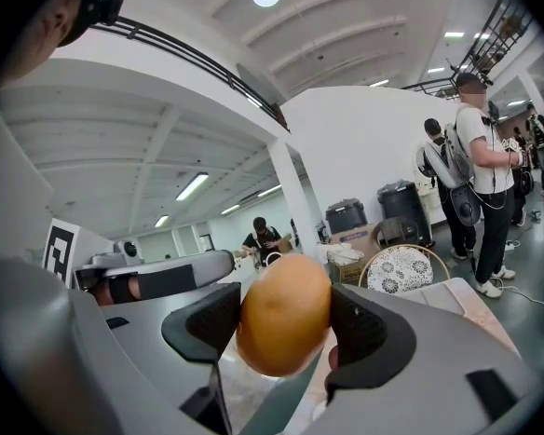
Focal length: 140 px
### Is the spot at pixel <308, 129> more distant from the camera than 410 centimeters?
No

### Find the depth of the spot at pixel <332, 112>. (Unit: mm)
It's roughly 2227 millimeters from the lens.

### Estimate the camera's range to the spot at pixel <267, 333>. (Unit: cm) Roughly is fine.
It's roughly 7 centimeters from the lens.

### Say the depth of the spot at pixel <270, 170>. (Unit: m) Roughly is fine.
Looks like 3.96 meters.

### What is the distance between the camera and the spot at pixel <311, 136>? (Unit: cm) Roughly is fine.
254 centimeters from the camera.

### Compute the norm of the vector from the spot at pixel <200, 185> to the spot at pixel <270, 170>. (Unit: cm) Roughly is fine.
Around 194 centimeters, point to point.

